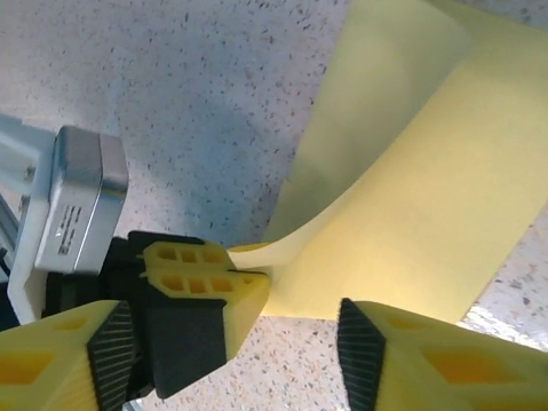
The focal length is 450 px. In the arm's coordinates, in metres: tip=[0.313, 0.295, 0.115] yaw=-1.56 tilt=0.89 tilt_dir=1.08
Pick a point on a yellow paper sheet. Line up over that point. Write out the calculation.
Yellow paper sheet: pixel (405, 220)
Where the gripper would land: (446, 233)
Offset right in the picture ~ -0.016 m
Offset up in the picture ~ 0.002 m
Picture right, in the arm's axes = (cos(yaw), sin(yaw)) = (cos(-1.56), sin(-1.56)) = (0.011, -1.000)
Picture up, in the arm's axes = (-sin(yaw), cos(yaw)) = (1.000, 0.011)
Move = offset right * picture right + offset up * picture up = -0.016 * (0.011, -1.000) + 0.002 * (1.000, 0.011) = (0.002, 0.016) m
Target = tip + move = (0.313, 0.295) + (0.002, 0.016) = (0.315, 0.311) m
Distance to move = sqrt(0.002**2 + 0.016**2) = 0.016 m
Lined up already (within 0.02 m)? 0.016 < 0.02, so yes
